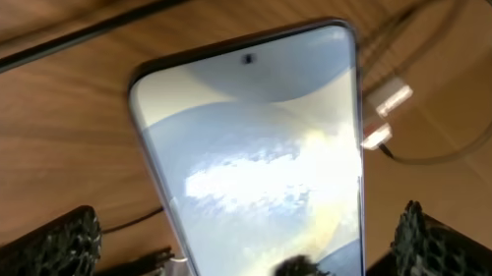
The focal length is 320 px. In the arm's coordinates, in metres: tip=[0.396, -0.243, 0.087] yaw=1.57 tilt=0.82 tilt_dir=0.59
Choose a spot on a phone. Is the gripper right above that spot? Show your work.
Phone: pixel (245, 103)
Spot straight below the gripper: (219, 167)
Offset right in the picture ~ 0.016 m
Offset up in the picture ~ 0.014 m
Picture right, in the arm's axes = (cos(yaw), sin(yaw)) = (cos(1.57), sin(1.57)) = (0.001, 1.000)
Picture up, in the arm's axes = (-sin(yaw), cos(yaw)) = (-1.000, 0.001)
Move = offset right * picture right + offset up * picture up = 0.016 * (0.001, 1.000) + 0.014 * (-1.000, 0.001) = (-0.014, 0.016) m
New position = tip + move = (0.396, -0.243) + (-0.014, 0.016) = (0.382, -0.227) m
Length of the move = sqrt((-0.014)**2 + 0.016**2) = 0.021 m
Lined up (within 0.02 m)? 0.021 >= 0.02, so no
